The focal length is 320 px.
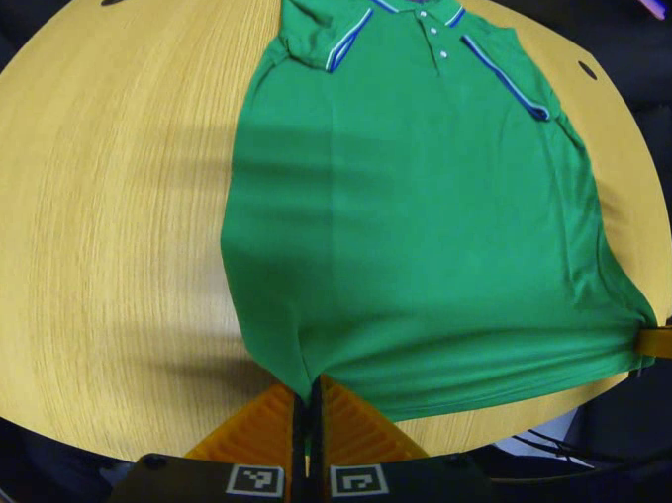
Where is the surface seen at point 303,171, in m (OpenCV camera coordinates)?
(-0.022, -0.062, 0.209)

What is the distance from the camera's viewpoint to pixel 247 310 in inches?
7.34

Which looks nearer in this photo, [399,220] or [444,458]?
[444,458]

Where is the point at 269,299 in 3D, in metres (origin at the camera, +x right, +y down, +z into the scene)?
(-0.041, 0.034, 0.190)

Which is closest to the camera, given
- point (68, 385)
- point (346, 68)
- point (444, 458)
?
point (444, 458)

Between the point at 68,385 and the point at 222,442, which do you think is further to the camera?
the point at 68,385

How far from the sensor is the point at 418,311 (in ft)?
0.664

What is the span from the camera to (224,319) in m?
0.186

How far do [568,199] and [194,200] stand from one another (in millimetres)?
334

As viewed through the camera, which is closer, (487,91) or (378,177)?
(378,177)

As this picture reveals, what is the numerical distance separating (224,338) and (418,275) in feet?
0.446

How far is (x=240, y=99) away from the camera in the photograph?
21.4cm

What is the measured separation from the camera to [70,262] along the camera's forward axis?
167 millimetres

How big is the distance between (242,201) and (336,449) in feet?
0.562

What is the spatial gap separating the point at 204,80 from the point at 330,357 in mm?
260

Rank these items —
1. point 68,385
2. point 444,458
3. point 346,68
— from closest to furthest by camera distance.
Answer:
1. point 444,458
2. point 68,385
3. point 346,68

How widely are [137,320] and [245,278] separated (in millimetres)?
82

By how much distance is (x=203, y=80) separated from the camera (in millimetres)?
212

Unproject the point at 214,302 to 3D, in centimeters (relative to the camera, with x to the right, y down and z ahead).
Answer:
(-7.6, 3.7, 18.7)

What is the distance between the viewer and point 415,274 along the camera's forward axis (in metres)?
0.209

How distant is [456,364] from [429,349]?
0.026 metres

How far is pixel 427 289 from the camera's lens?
8.20 inches

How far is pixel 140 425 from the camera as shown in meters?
0.159
